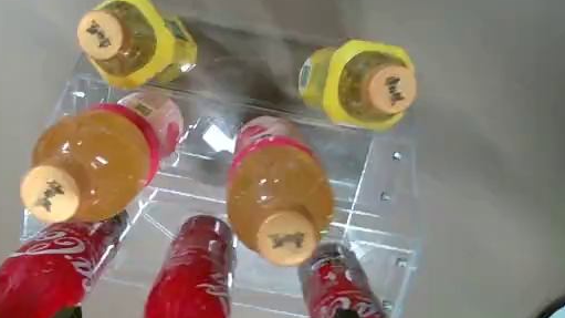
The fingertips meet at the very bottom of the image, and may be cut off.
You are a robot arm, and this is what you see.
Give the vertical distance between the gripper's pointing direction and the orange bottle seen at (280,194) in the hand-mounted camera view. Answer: Up 3.1 cm
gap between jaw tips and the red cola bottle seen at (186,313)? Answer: 7.9 cm
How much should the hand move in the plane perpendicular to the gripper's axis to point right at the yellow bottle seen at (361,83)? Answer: Right 8.8 cm, up 9.4 cm
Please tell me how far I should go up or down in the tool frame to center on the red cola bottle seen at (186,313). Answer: Down 3.2 cm
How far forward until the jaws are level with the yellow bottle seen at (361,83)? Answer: 13.5 cm
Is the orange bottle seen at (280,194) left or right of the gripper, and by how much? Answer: Right 3.2 cm
